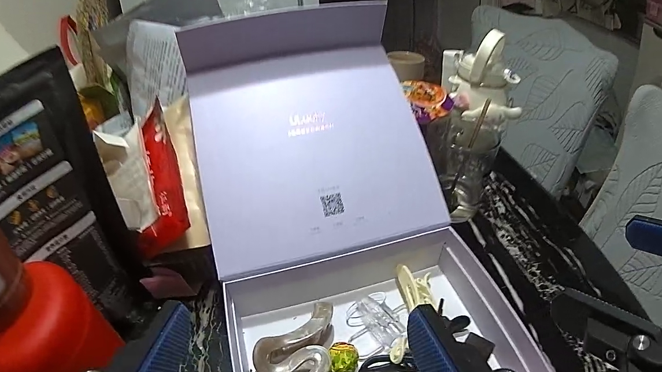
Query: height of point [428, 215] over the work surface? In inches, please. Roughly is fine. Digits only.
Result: 3
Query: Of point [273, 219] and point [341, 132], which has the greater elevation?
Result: point [341, 132]
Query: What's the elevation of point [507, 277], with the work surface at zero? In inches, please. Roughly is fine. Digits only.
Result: 0
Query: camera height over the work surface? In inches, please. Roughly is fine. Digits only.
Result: 11
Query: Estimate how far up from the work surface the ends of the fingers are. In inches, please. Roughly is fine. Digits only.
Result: 7
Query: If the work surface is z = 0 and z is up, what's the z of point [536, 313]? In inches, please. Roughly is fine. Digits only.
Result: 0
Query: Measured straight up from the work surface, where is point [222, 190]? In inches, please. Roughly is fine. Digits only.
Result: 4
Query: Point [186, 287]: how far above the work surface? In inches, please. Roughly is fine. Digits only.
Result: 1
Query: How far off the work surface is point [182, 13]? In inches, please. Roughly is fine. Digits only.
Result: 10
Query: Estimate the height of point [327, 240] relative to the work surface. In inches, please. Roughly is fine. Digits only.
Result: 3
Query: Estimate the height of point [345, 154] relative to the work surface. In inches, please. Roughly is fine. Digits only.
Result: 5
